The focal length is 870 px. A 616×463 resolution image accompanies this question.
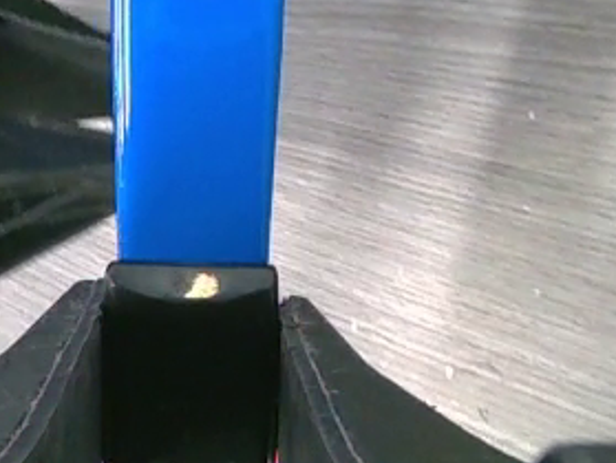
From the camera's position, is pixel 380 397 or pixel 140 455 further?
pixel 140 455

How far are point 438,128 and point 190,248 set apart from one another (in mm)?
150

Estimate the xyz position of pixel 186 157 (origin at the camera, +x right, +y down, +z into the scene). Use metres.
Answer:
(-0.018, -0.011, 0.126)

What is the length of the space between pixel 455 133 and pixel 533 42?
0.109 feet

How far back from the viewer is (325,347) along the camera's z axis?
0.377ft

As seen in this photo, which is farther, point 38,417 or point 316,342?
point 316,342

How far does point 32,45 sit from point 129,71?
99 millimetres

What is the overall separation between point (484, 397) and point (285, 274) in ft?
0.256

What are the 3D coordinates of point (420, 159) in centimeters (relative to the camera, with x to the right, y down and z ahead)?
(3.3, -2.2, 26.7)

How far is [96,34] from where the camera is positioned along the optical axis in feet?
0.724

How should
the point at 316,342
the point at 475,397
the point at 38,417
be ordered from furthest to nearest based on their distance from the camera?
1. the point at 475,397
2. the point at 316,342
3. the point at 38,417

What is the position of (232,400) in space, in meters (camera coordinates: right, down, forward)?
(-0.012, 0.026, 0.131)

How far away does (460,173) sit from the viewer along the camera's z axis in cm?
26.0

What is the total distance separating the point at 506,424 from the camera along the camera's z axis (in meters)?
0.253

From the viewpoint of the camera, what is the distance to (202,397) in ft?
0.429

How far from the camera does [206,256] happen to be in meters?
0.129

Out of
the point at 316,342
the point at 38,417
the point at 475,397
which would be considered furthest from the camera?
the point at 475,397

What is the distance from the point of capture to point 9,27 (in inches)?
7.87

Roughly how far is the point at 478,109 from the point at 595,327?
6.8cm

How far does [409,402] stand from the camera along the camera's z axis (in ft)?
0.318

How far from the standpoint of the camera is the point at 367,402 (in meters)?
0.096

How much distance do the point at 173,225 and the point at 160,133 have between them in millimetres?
14

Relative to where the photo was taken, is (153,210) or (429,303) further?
(429,303)
